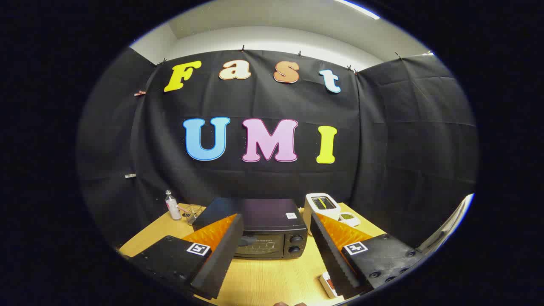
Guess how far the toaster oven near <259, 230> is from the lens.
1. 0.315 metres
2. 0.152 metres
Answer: 1. 0.315 metres
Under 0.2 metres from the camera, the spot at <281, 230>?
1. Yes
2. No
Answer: 2. No
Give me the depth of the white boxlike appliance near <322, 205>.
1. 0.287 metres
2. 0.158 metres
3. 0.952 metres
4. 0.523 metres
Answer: 4. 0.523 metres
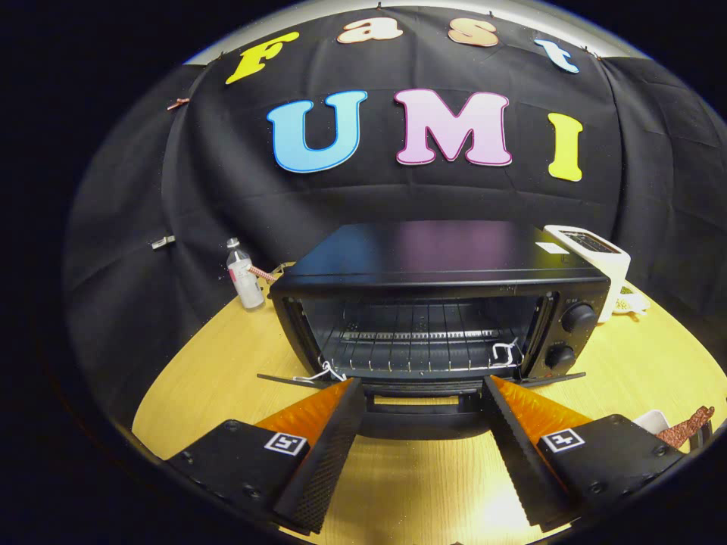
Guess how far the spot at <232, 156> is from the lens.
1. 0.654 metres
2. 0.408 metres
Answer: 1. 0.654 metres
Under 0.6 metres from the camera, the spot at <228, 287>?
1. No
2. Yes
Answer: 1. No
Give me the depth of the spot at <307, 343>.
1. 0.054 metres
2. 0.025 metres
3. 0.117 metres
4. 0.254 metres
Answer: 4. 0.254 metres
